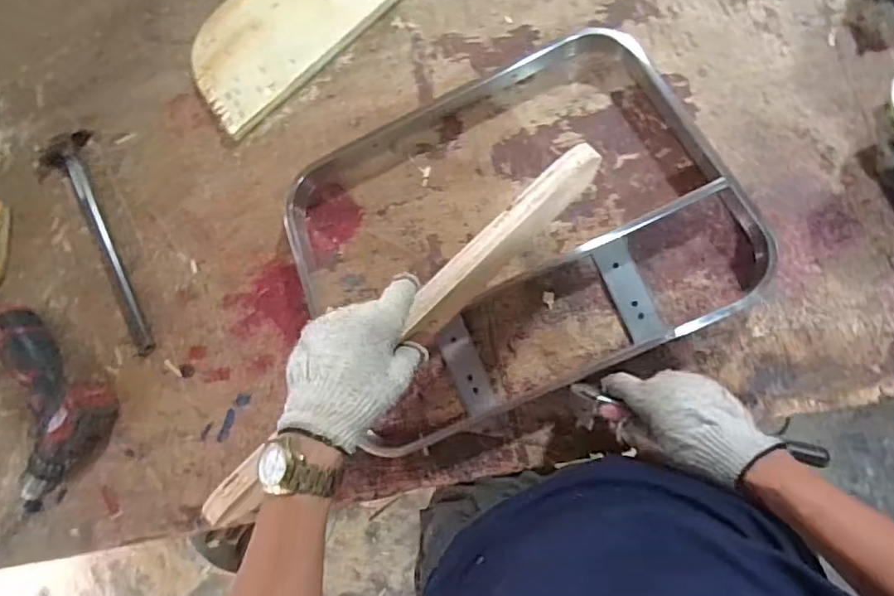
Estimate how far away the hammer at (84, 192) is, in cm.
71.2
